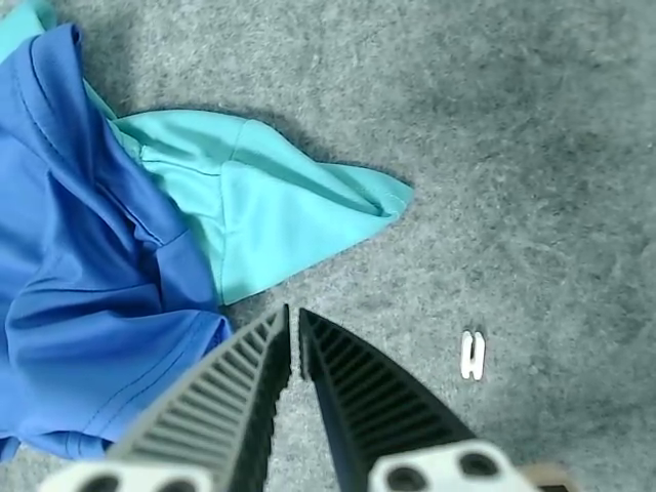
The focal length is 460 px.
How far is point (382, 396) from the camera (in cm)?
9.4
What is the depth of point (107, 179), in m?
0.206
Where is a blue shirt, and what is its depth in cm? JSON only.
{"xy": [108, 297], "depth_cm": 19.7}
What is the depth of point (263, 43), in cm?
21.7
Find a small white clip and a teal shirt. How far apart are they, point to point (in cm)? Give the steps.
Small white clip: at (473, 358), depth ≈ 22.9 cm
Teal shirt: at (268, 210), depth ≈ 20.8 cm
Gap across the image ≈ 12.2 cm
Depth gap = 22.9 − 20.8 = 2.1 cm
Straight-line distance = √(gap across the image² + depth gap²) = √(12.2² + 2.1²) = 12.4 cm
